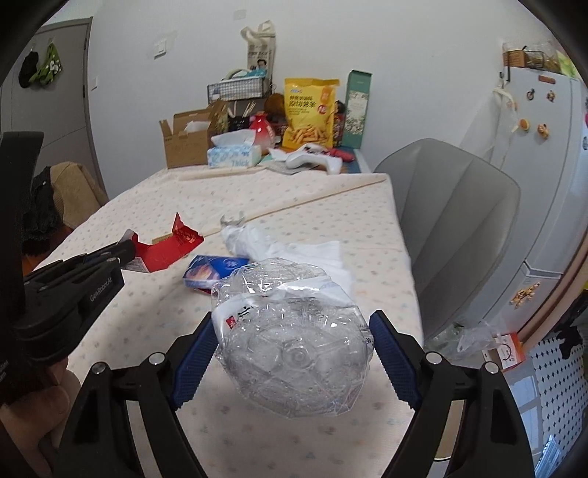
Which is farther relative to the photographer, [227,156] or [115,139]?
[115,139]

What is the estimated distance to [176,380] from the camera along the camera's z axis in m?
0.061

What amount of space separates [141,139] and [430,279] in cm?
161.3

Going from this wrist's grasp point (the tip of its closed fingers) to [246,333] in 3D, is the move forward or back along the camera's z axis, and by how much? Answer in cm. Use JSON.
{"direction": "back", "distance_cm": 2.7}

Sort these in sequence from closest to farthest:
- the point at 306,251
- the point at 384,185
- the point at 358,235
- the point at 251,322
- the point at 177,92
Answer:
the point at 251,322 → the point at 306,251 → the point at 358,235 → the point at 384,185 → the point at 177,92

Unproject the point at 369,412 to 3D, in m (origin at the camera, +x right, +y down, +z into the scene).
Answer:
(0.067, 0.140, 0.153)

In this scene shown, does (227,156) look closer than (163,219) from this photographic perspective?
No

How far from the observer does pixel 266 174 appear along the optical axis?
550mm

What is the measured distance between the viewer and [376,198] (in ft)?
1.569

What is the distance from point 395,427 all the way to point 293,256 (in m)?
0.227

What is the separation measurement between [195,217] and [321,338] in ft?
1.178

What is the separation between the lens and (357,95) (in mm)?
737

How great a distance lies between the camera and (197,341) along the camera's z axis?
8.3cm

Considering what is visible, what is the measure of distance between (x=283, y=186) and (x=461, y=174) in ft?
1.607

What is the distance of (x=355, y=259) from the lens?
12.28 inches

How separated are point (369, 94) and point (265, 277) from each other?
1025 mm

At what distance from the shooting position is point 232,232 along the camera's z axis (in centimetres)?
28.1

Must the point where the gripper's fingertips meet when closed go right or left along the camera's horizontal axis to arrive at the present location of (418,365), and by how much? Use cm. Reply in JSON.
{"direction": "right", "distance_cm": 4.5}

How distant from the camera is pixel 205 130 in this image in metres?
0.565

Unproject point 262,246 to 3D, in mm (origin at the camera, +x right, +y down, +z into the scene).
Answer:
(-38, -7, 271)

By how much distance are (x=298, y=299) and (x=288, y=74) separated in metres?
1.054

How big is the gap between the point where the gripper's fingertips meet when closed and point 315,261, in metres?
0.147

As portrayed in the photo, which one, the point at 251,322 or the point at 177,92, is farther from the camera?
the point at 177,92

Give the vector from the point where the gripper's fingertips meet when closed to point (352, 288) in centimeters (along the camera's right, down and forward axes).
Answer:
(7.1, 0.8, 14.0)

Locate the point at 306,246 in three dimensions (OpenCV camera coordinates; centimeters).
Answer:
(1.8, -0.7, 31.1)

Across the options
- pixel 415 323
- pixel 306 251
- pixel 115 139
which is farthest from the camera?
pixel 115 139

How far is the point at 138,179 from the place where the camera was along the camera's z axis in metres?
1.215
